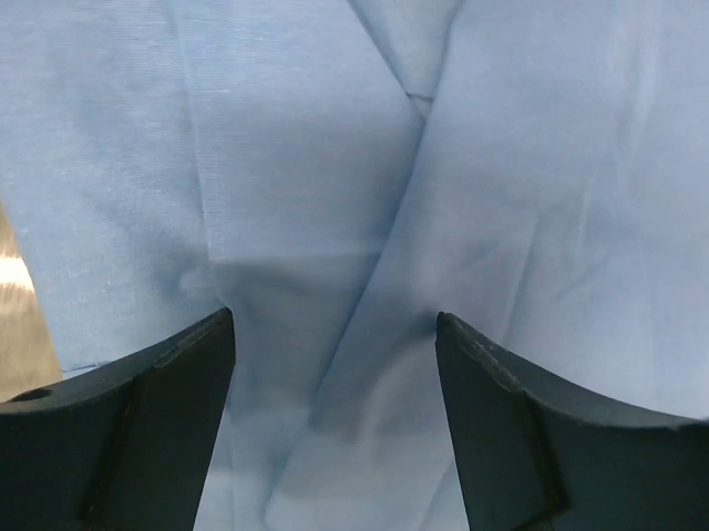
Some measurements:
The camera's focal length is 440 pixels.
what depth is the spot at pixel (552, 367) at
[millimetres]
189mm
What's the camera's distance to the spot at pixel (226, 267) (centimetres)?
14.8cm
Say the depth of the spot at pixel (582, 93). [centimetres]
15.8cm
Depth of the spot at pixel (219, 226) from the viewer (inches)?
5.7in
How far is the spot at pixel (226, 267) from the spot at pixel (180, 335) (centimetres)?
3.8cm
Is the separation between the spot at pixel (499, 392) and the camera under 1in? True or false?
false
